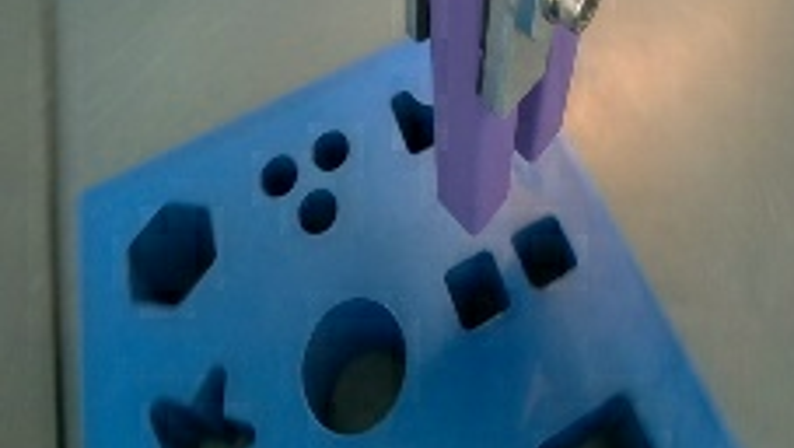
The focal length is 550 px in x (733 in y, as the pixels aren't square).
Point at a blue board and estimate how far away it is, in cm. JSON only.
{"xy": [547, 418], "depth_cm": 21.1}
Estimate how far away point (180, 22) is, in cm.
38.9
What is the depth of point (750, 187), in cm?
30.7
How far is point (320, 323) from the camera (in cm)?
23.3
